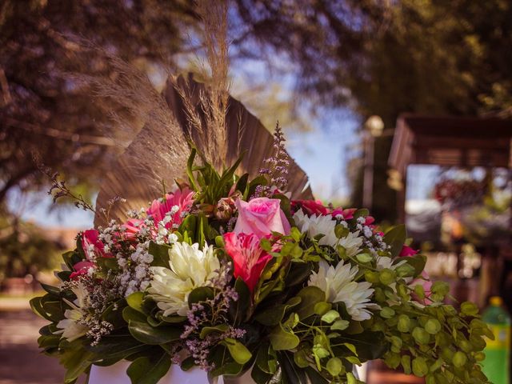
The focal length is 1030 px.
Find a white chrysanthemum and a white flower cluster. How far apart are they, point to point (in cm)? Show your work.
White chrysanthemum: at (182, 277), depth ≈ 119.2 cm
White flower cluster: at (129, 260), depth ≈ 125.3 cm
Difference in the image plane ≈ 7.1 cm
Depth difference = 125.3 - 119.2 = 6.1 cm
Distance = √(difference in the image plane² + depth difference²) = √(7.1² + 6.1²) = 9.4 cm
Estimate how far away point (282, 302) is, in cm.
121.7
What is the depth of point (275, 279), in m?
1.210
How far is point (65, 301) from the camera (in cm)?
132.1
